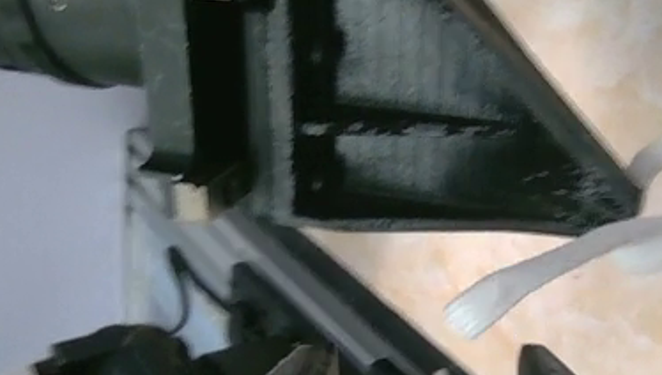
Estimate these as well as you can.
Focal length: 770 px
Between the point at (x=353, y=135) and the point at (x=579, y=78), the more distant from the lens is the point at (x=579, y=78).
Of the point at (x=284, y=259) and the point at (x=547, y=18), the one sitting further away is the point at (x=284, y=259).
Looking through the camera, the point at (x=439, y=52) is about 0.164 m away.
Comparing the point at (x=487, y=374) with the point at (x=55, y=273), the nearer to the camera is the point at (x=487, y=374).
